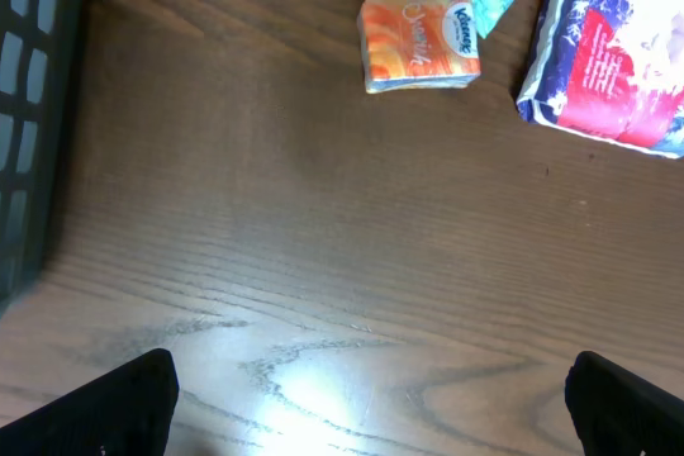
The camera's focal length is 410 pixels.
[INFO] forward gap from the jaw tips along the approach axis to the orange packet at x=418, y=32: 21 centimetres
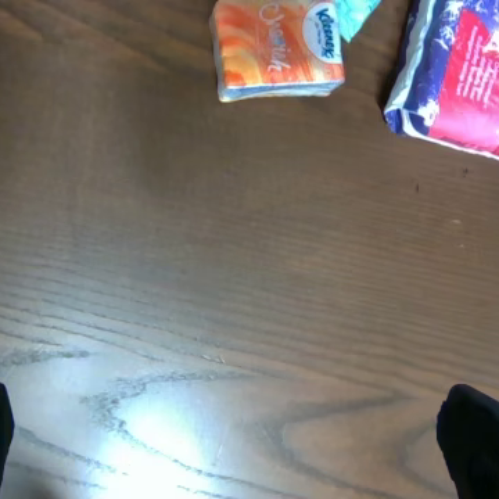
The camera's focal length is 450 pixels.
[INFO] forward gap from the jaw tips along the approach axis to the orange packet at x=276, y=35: 21 centimetres
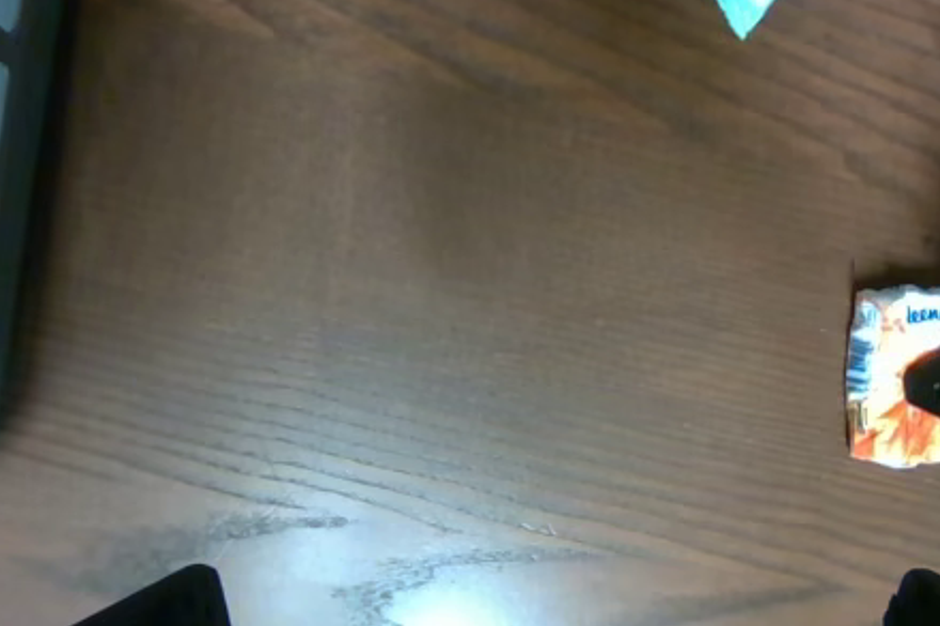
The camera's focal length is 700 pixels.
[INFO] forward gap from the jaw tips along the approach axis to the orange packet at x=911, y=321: 20 centimetres
